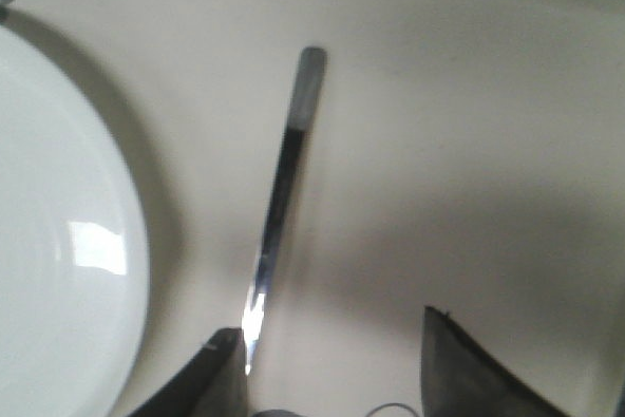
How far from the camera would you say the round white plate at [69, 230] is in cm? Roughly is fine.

19 cm

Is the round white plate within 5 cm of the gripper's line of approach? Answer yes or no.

no

